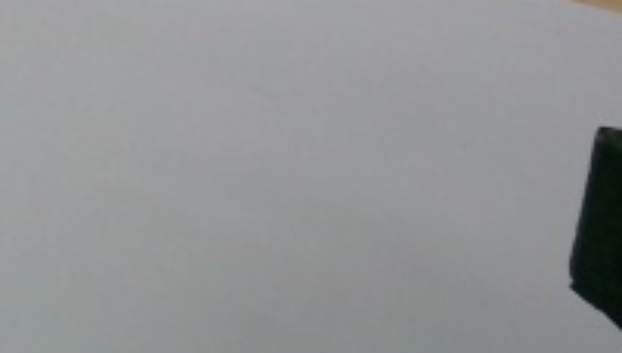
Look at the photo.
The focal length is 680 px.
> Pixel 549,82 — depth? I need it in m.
0.369 metres
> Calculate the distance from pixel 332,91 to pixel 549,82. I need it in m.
0.114 metres
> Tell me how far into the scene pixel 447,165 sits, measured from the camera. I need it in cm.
32.1 centimetres
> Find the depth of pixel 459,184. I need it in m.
0.314 metres
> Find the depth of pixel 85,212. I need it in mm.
278 millimetres
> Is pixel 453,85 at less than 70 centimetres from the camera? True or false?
true
